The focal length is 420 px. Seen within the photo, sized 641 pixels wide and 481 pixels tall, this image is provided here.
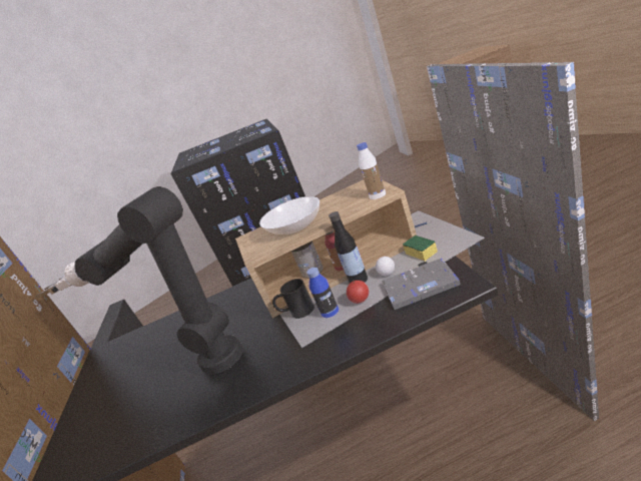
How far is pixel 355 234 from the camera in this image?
1504 millimetres

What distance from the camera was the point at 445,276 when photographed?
3.630 ft

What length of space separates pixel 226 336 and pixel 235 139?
4.646 ft

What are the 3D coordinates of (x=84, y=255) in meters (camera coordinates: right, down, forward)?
(-0.626, 0.039, 1.167)

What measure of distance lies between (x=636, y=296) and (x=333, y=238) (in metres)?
1.364

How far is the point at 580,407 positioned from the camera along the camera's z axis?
136.3 cm

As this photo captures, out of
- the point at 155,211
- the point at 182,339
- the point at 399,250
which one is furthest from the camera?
the point at 399,250

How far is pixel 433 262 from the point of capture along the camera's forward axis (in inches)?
46.57

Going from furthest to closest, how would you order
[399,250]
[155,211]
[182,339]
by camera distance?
1. [399,250]
2. [182,339]
3. [155,211]

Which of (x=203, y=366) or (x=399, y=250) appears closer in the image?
(x=203, y=366)

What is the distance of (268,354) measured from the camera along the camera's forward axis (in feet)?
3.685

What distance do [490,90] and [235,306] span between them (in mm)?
1010

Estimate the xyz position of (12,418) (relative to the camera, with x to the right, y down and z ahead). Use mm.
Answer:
(-737, 427, 1064)

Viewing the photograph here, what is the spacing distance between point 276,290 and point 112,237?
50.5 cm

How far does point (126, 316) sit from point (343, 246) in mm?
1559

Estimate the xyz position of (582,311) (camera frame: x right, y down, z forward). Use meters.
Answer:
(0.732, 0.198, 1.128)

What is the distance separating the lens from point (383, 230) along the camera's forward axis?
4.771 ft

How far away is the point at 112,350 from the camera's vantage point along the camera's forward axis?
4.737ft

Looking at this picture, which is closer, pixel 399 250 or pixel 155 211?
pixel 155 211

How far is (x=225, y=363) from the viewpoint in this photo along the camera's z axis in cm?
111.9

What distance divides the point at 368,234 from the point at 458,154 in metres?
0.428

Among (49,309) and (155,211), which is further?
(49,309)

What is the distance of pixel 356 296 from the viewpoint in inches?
44.70
